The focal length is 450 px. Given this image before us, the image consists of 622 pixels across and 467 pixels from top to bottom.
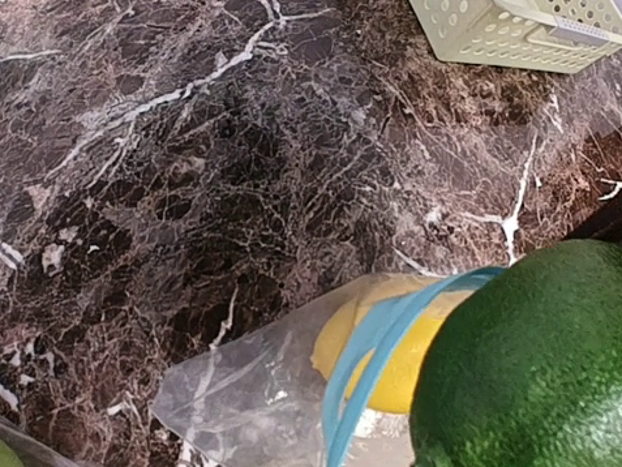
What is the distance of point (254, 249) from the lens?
23.7cm

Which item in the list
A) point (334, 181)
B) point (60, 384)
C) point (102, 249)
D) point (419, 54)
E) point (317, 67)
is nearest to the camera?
point (60, 384)

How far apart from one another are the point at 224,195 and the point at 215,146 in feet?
0.098

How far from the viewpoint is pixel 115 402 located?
193 mm

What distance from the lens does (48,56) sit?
9.10 inches

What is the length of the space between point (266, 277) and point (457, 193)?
0.143 m

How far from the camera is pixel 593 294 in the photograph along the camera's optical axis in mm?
72

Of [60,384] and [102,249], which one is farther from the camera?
[102,249]

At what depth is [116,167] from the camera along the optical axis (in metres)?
0.226

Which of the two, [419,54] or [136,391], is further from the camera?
[419,54]

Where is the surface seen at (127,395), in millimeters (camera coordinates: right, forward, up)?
(-90, 196, -78)

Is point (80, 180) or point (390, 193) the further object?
point (390, 193)

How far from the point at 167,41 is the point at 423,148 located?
0.182 meters

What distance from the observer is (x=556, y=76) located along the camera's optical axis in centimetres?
37.7

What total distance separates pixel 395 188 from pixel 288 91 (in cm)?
9.1

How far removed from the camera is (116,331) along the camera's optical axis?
203mm

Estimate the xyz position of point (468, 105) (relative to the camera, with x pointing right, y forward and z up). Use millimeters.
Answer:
(121, 321, 99)

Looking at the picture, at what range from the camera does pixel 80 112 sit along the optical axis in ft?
0.749

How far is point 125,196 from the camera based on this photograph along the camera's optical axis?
0.734ft

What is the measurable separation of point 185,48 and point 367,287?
0.607 feet

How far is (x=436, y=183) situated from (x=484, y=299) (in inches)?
8.24

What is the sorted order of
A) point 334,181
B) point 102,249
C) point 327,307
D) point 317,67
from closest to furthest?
point 102,249
point 327,307
point 334,181
point 317,67

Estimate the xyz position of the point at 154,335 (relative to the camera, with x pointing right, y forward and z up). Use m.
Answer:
(-0.078, 0.209, -0.050)
